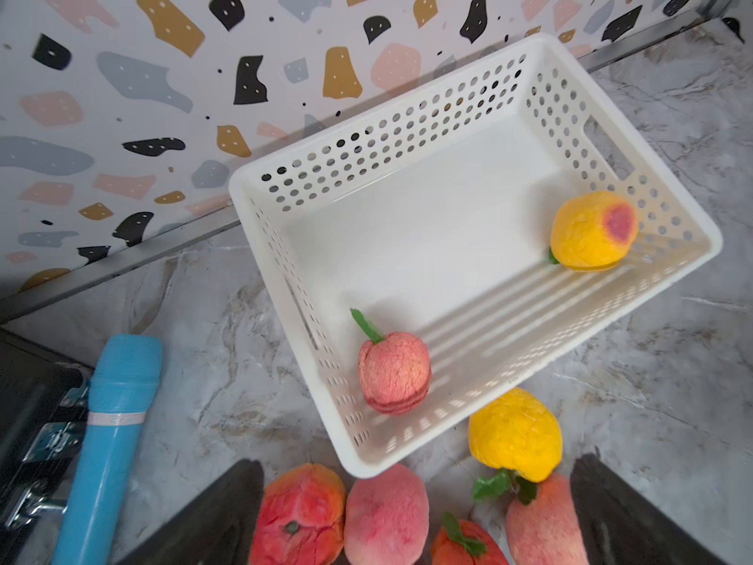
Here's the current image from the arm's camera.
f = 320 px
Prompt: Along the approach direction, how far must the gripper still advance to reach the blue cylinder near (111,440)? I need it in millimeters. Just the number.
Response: 116

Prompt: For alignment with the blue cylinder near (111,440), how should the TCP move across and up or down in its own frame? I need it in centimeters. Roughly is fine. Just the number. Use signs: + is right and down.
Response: -25, 13

